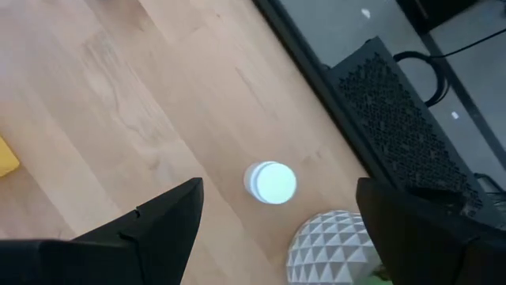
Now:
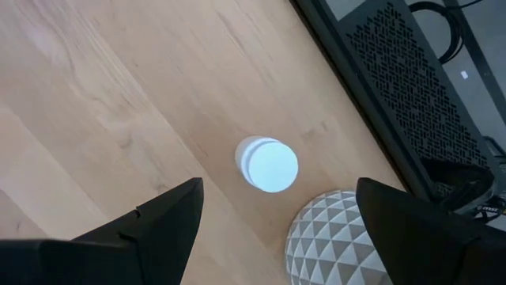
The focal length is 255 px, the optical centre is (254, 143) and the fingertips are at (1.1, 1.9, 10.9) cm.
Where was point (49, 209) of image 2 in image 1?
[86, 218]
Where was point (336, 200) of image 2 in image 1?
[330, 216]
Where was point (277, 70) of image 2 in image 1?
[280, 109]
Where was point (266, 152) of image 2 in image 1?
[271, 170]
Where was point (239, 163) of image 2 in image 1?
[247, 182]
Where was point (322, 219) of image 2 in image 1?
[318, 231]
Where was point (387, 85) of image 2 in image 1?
[378, 123]
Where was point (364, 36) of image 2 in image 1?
[355, 81]
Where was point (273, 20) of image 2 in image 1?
[276, 70]
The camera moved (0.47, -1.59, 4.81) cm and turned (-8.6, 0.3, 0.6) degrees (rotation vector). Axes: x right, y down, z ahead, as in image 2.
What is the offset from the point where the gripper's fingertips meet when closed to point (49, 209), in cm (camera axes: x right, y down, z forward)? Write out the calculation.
In image 1: (86, 218)
Lens distortion: small
With the camera's turn undone = (86, 218) rotated by (8.6, -0.3, -0.6) degrees = (90, 180)
Parallax in x = 90 - 49 = 41 px
Pixels from centre = 90 - 254 = -164 px
Depth = (focal length * move right - pixels from centre * move ahead) / parallax = (255 * 0.47 - (-164) * 4.81) / 41 = (119.85 - (-788.84)) / 41 = 908.69 / 41 = 22.2 cm
Right of the camera ~ -18.1 cm
Down from the camera ~ 5.8 cm
From the fingertips = (right, down, depth) - fingertips = (-18.1, 5.8, 22.2) - (1.1, 1.9, 10.9) = (-19.2, 3.9, 11.3) cm
Between the fingers? no
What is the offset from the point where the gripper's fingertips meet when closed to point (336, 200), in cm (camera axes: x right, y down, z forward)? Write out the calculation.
In image 1: (330, 216)
Lens distortion: small
With the camera's turn undone = (330, 216) rotated by (8.6, -0.3, -0.6) degrees = (327, 175)
Parallax in y = 175 - 200 = -25 px
Pixels from centre = 175 - 143 = 32 px
Depth = (focal length * move down - pixels from centre * move ahead) / parallax = (255 * (-1.59) - 32 * 4.81) / (-25) = (-405.45 - 153.92) / (-25) = -559.37 / (-25) = 22.4 cm
Right of the camera = (x - centre x) * depth / focal length = (336 - 254) * 22.4 / 255 = 7.2 cm
Down from the camera = (y - centre y) * depth / focal length = (200 - 143) * 22.4 / 255 = 5.0 cm
From the fingertips = (right, down, depth) - fingertips = (7.2, 5.0, 22.4) - (1.1, 1.9, 10.9) = (6.1, 3.1, 11.5) cm
Between the fingers? no
